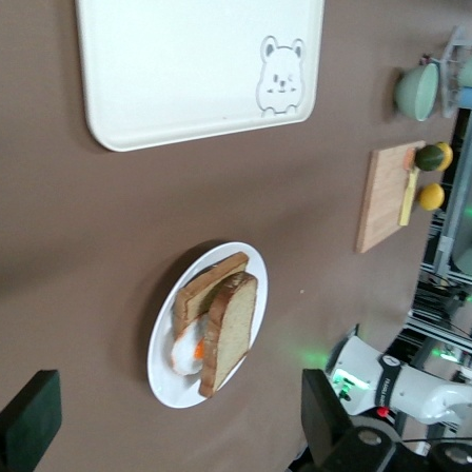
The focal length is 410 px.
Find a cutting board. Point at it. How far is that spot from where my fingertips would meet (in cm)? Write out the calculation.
Where the fingertips would meet: at (182, 378), depth ≈ 16.4 cm
Cutting board: at (388, 176), depth ≈ 93.3 cm
Forward = object depth − fingertip depth = 93.3 − 16.4 = 76.9 cm
Right of the fingertips ≈ 42.4 cm
Down from the fingertips ≈ -17.1 cm
Straight-line distance = √(forward² + right² + down²) = √(76.9² + 42.4² + (-17.1)²) = 89.5 cm
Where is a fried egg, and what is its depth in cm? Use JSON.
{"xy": [189, 345], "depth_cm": 48.9}
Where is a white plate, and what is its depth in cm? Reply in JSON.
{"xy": [175, 390], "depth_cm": 51.1}
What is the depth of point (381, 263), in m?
1.122
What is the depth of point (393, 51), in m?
0.811
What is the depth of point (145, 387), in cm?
50.0
